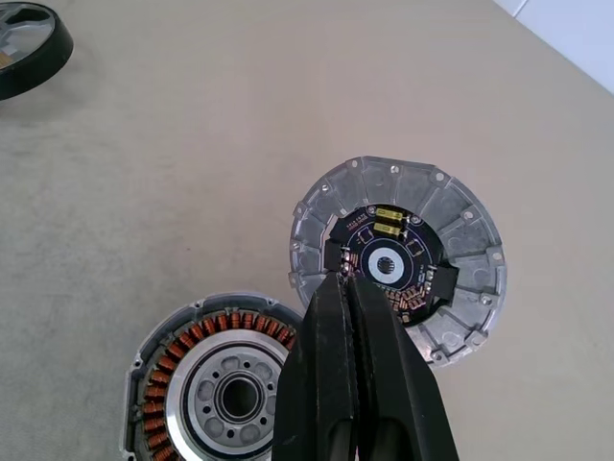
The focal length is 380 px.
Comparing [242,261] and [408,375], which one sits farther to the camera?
[242,261]

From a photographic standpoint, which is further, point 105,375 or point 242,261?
point 242,261

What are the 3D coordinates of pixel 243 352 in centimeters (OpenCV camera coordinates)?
(-2.4, 5.3, 15.5)

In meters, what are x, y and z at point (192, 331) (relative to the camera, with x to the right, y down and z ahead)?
(-0.046, 0.044, 0.157)

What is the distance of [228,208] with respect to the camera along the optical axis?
8.90 inches

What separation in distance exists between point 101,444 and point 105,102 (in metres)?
0.199

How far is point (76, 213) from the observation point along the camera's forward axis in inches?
7.68

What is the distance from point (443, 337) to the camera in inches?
5.23

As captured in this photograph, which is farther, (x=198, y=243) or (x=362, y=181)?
(x=198, y=243)

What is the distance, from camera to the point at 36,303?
166 mm

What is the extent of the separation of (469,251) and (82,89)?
9.87 inches

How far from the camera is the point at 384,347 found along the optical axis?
6.9 cm

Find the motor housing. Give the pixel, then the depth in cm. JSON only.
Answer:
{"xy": [212, 376], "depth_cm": 14.7}

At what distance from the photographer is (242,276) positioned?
0.205 m

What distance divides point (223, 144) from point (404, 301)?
166mm

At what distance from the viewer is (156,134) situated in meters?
0.240

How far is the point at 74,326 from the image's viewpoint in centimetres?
16.5

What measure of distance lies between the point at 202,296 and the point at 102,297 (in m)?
0.047
